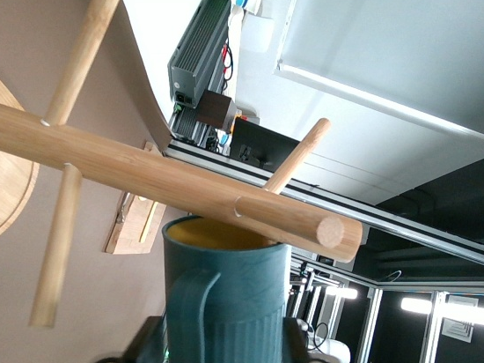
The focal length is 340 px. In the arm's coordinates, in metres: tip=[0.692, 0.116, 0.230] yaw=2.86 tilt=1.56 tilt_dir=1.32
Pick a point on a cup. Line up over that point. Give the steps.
Cup: at (224, 319)
Spot straight below the gripper: (223, 332)
Error right in the image ≈ 0.011 m
Error up in the image ≈ 0.010 m
Image right, in the arm's axes = (cos(yaw), sin(yaw)) = (cos(2.86), sin(2.86)) = (-0.961, 0.278)
Image up, in the arm's axes = (-sin(yaw), cos(yaw)) = (-0.278, -0.961)
Move = error right * image right + error up * image up = 0.011 * (-0.961, 0.278) + 0.010 * (-0.278, -0.961) = (-0.013, -0.007) m
Target = tip + move = (0.692, 0.116) + (-0.013, -0.007) = (0.679, 0.109) m
Length of the move = sqrt((-0.013)^2 + (-0.007)^2) = 0.015 m
Lined up to begin with (within 0.02 m)? 0.015 < 0.02, so yes
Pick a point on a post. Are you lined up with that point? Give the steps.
Post: at (154, 178)
Spot straight below the gripper: (223, 332)
Error right in the image ≈ 0.060 m (measured in the arm's xy plane; from this camera angle, the point appears left of the landing spot)
Error up in the image ≈ -0.015 m (measured in the arm's xy plane; from this camera angle, the point appears above the landing spot)
Image right, in the arm's axes = (cos(yaw), sin(yaw)) = (cos(2.86), sin(2.86)) = (-0.961, 0.278)
Image up, in the arm's axes = (-sin(yaw), cos(yaw)) = (-0.278, -0.961)
Move = error right * image right + error up * image up = 0.060 * (-0.961, 0.278) + (-0.015) * (-0.278, -0.961) = (-0.053, 0.031) m
Target = tip + move = (0.692, 0.116) + (-0.053, 0.031) = (0.639, 0.147) m
Length of the move = sqrt((-0.053)^2 + 0.031^2) = 0.061 m
Lined up (within 0.02 m)? 0.061 >= 0.02, so no
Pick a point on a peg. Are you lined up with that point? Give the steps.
Peg: at (294, 156)
Spot straight below the gripper: (223, 332)
Error right in the image ≈ 0.097 m
Error up in the image ≈ -0.053 m (measured in the arm's xy plane; from this camera angle, the point appears above the landing spot)
Image right, in the arm's axes = (cos(yaw), sin(yaw)) = (cos(2.86), sin(2.86)) = (-0.961, 0.278)
Image up, in the arm's axes = (-sin(yaw), cos(yaw)) = (-0.278, -0.961)
Move = error right * image right + error up * image up = 0.097 * (-0.961, 0.278) + (-0.053) * (-0.278, -0.961) = (-0.078, 0.078) m
Target = tip + move = (0.692, 0.116) + (-0.078, 0.078) = (0.614, 0.194) m
Length of the move = sqrt((-0.078)^2 + 0.078^2) = 0.110 m
Lined up (within 0.02 m)? 0.110 >= 0.02, so no
